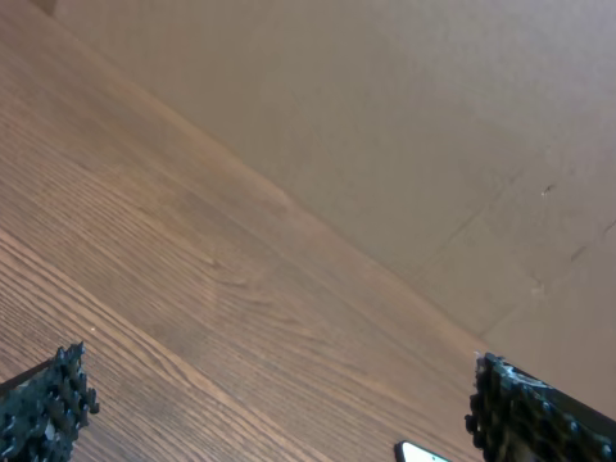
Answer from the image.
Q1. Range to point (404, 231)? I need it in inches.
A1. 24.8 in

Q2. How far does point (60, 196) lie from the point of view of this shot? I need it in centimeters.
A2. 33.6 cm

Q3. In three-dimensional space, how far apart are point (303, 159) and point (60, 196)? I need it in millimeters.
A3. 350 mm

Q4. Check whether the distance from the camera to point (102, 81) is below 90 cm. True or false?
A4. true

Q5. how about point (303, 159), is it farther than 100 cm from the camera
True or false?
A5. false

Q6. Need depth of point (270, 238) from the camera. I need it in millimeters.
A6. 497 mm

